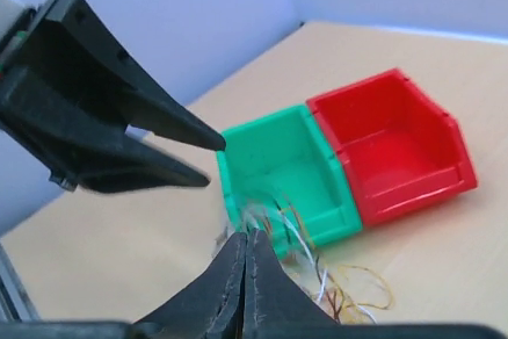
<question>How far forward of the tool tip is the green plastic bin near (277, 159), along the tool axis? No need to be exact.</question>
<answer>13 inches</answer>
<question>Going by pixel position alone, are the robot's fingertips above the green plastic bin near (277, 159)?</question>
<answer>No</answer>
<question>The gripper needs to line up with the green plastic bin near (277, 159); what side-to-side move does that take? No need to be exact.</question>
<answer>Right: 1 inch</answer>
